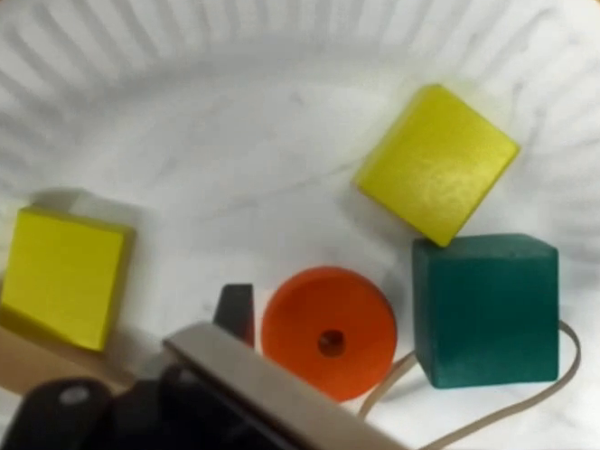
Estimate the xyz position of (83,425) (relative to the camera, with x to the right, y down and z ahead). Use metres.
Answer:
(-0.031, 0.029, 0.096)

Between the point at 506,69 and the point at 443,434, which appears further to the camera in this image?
the point at 443,434

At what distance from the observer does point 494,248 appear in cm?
16.6

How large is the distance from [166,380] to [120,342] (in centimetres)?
7.7

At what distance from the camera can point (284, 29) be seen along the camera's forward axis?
0.16 m

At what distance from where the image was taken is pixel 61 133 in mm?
166

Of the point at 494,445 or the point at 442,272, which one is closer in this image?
the point at 442,272

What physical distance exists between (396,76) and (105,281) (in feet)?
0.30

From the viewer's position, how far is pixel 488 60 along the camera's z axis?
167 millimetres

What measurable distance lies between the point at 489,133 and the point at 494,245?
3.0 cm

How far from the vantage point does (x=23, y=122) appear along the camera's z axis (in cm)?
16.2

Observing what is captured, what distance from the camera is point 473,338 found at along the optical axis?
0.530 ft

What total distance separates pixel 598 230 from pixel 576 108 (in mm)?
35

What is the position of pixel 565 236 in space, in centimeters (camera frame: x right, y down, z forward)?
(7.3, 0.3, 18.1)

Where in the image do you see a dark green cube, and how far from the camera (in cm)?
(487, 310), 16.1 cm

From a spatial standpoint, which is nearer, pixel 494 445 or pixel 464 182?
pixel 464 182

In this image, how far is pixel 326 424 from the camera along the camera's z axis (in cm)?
9.0

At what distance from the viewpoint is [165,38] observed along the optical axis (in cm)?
16.1

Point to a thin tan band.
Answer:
[514, 409]

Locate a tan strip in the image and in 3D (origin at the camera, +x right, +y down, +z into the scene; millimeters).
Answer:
(9, 351), at (-73, 31, 167)
